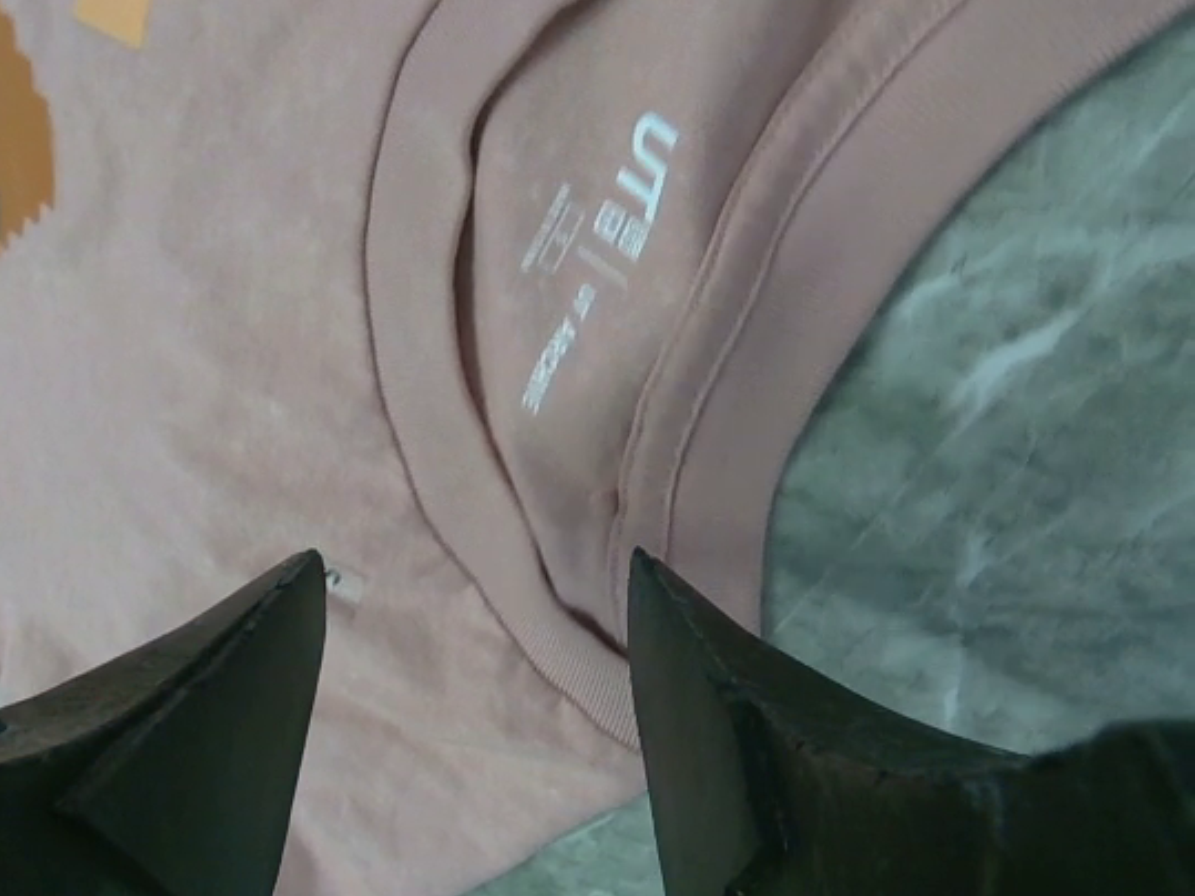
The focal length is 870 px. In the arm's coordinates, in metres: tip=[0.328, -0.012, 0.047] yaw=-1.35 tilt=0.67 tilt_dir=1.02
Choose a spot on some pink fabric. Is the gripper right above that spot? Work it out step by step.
Pink fabric: at (457, 265)
Where the gripper would land: (547, 509)
Error right in the image ≈ -0.022 m
Error up in the image ≈ 0.044 m
Image right, in the arm's axes = (cos(yaw), sin(yaw)) = (cos(-1.35), sin(-1.35)) = (0.219, -0.976)
Image up, in the arm's axes = (-sin(yaw), cos(yaw)) = (0.976, 0.219)
Move = error right × image right + error up × image up = -0.022 × (0.219, -0.976) + 0.044 × (0.976, 0.219) = (0.038, 0.031) m
Target = tip + move = (0.328, -0.012) + (0.038, 0.031) = (0.366, 0.019) m
Length of the move = √(0.038² + 0.031²) = 0.049 m
Lined up (within 0.02 m)? 0.049 ≥ 0.02, so no
